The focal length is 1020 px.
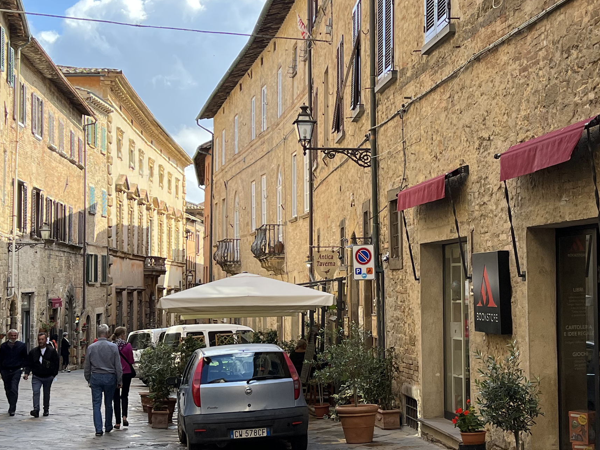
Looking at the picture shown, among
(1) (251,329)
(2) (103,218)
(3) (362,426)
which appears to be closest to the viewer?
(3) (362,426)

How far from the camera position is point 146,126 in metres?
50.7

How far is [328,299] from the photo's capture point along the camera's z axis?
603 inches

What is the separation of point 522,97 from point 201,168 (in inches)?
1711

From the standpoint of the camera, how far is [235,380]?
11.5m

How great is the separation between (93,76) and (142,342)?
824 inches

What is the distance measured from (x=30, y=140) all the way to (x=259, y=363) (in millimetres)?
19665

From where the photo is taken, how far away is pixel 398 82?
559 inches

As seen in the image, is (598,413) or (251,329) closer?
(598,413)

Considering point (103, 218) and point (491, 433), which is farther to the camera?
point (103, 218)

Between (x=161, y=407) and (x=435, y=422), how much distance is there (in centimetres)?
482

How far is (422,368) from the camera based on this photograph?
1278cm

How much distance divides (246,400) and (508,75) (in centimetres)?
454

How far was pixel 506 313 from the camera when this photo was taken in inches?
388

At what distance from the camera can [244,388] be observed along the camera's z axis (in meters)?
11.4

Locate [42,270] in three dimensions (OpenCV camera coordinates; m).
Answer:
(-7.74, 1.37, 30.80)

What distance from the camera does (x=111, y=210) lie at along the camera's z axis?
42.8 metres

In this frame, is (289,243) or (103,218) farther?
(103,218)

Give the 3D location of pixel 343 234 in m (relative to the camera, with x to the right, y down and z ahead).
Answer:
(0.77, 0.17, 18.05)

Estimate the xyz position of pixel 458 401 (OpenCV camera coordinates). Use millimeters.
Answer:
(1911, 2129, 12252)

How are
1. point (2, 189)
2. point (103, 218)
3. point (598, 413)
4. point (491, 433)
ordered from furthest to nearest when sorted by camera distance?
point (103, 218), point (2, 189), point (491, 433), point (598, 413)

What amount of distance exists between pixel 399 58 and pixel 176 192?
46.9 m

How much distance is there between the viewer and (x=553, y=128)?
28.9ft
